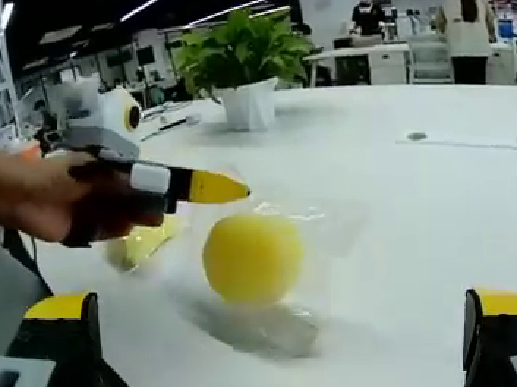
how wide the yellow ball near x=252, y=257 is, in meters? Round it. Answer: 0.09 m.
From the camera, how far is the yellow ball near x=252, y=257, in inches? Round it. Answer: 9 in.
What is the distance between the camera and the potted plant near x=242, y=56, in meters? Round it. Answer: 0.67 m.
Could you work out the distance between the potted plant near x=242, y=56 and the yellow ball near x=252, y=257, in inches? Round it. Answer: 21 in.
